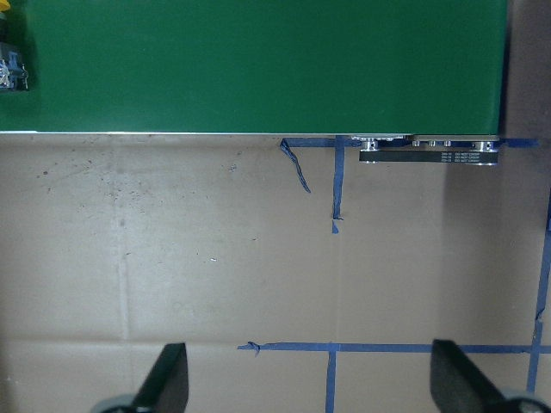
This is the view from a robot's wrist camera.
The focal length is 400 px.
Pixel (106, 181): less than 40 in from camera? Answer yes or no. yes
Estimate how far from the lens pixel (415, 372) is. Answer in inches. 18.8 in
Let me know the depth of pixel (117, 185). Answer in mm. 450 mm
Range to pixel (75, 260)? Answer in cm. 46.5 cm
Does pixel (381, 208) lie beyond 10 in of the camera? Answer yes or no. yes
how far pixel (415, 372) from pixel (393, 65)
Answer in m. 0.350 m
